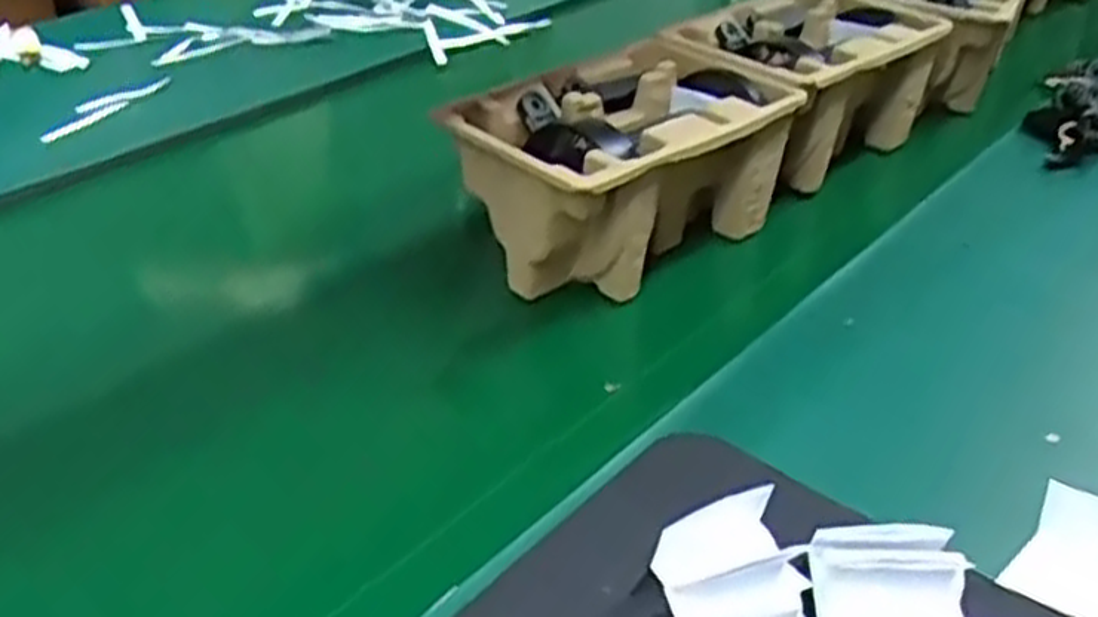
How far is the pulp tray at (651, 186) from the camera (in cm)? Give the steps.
Edge pixels: (479, 200), (806, 92)
Real size ≈ 23.0 cm
Size in pixels = √((806 - 479)² + (200 - 92)²) = 344 px
Focal length ≈ 1070 px
Distance from the camera = focal length · real size / size in pixels = 1070 · 23.0 / 344 = 71.5 cm
